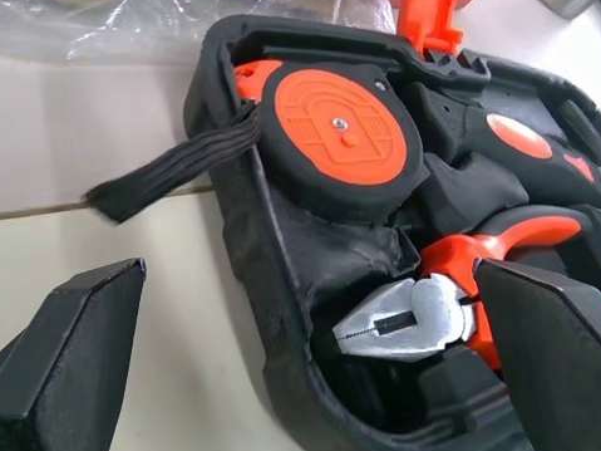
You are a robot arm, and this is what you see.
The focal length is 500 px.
What's the depth of the round orange tape measure seen at 340,122 in this frame?
(A) 9 cm (B) 15 cm (C) 26 cm
Answer: B
Is the surface at 195,283 farther from the camera than the surface at 517,268?
(A) No (B) Yes
Answer: B
How far does the camera sit from the surface at 361,275?
(A) 7 cm (B) 14 cm (C) 26 cm
Answer: B
what is distance of the surface at 515,288 to the camera
(A) 5 cm (B) 16 cm (C) 9 cm
Answer: C
